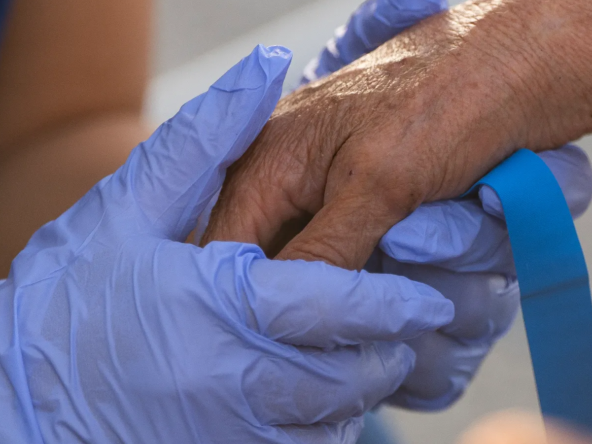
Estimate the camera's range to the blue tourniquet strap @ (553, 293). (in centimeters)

45.0 centimeters

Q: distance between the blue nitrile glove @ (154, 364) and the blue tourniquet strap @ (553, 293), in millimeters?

113 millimeters

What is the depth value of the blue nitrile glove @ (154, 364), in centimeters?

42.6 centimeters

